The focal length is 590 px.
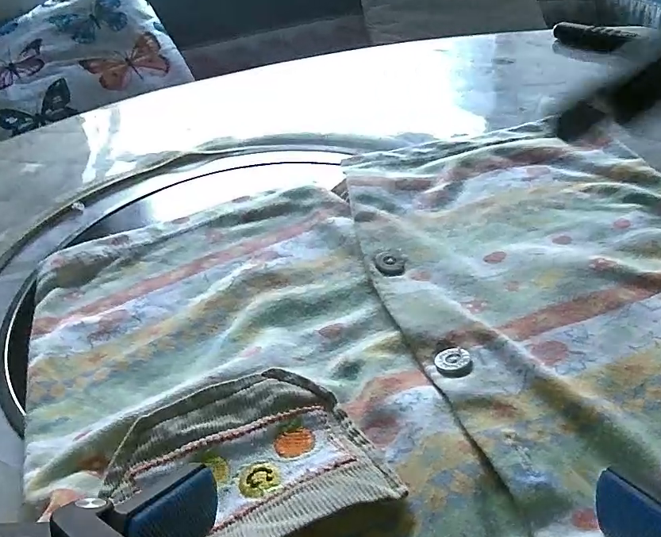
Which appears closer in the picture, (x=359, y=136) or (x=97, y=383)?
(x=97, y=383)

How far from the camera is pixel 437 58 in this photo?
537 mm

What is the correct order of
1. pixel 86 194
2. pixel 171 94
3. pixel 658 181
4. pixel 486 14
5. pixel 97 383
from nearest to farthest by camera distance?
pixel 97 383 < pixel 658 181 < pixel 86 194 < pixel 171 94 < pixel 486 14

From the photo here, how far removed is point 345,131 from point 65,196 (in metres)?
0.197

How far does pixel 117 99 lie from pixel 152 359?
4.616 feet

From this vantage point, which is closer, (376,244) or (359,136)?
(376,244)

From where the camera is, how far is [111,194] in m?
0.370

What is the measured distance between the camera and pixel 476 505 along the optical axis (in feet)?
0.474

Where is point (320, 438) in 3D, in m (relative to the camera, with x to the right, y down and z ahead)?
(-0.004, 0.052, 0.178)

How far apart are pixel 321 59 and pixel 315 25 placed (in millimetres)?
1343

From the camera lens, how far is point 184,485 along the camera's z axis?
122 millimetres

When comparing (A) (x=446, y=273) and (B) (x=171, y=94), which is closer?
(A) (x=446, y=273)

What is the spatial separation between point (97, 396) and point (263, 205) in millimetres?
143

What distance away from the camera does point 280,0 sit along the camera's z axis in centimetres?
173.4

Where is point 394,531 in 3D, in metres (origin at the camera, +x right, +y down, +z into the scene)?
(0.016, 0.068, 0.143)

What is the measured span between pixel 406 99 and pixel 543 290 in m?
0.261

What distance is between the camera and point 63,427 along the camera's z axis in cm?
19.8

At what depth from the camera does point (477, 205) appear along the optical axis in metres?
0.290

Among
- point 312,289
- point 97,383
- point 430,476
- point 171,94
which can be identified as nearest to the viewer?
point 430,476

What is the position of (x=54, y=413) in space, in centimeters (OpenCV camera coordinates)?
(-10.8, 5.3, 20.7)

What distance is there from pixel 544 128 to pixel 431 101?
4.33 inches

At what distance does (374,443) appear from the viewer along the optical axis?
0.171 meters

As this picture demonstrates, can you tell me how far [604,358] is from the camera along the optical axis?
0.616ft
